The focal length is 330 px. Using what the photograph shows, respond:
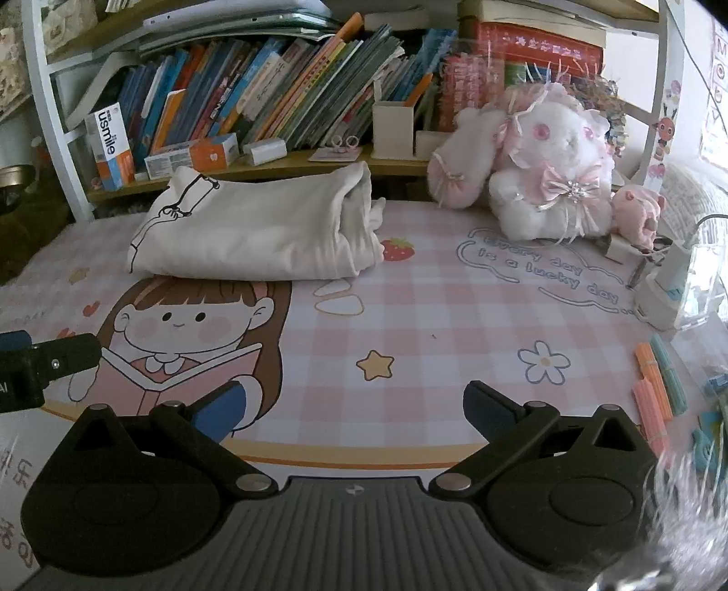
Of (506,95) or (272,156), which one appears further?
(272,156)

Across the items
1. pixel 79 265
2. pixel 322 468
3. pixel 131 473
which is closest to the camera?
pixel 131 473

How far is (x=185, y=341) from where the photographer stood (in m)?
0.250

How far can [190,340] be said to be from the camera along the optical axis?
0.822 ft

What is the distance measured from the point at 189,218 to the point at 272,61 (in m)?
0.255

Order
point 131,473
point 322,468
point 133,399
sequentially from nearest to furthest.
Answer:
1. point 131,473
2. point 322,468
3. point 133,399

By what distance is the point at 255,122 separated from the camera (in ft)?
1.451

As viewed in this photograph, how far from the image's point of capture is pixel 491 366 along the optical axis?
0.723ft

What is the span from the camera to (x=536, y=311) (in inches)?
10.01

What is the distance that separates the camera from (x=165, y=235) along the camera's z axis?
28.1 cm

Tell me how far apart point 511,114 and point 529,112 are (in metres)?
0.023

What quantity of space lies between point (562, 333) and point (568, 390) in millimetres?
55

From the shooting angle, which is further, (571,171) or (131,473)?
(571,171)

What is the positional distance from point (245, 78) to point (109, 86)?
25.2 centimetres

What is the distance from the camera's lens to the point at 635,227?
0.876ft

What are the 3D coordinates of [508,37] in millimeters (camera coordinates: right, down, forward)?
(205, -346, 308)

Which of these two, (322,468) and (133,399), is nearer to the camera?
(322,468)

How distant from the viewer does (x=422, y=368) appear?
22.3 cm

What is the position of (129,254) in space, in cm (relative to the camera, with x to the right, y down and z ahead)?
(-21.8, -4.7, 28.2)

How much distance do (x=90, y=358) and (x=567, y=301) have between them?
13.74 inches

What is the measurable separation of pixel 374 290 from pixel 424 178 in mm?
215

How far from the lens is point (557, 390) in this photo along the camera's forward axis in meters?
0.200

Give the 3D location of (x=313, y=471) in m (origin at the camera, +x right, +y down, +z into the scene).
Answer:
(-0.022, 0.095, 0.174)
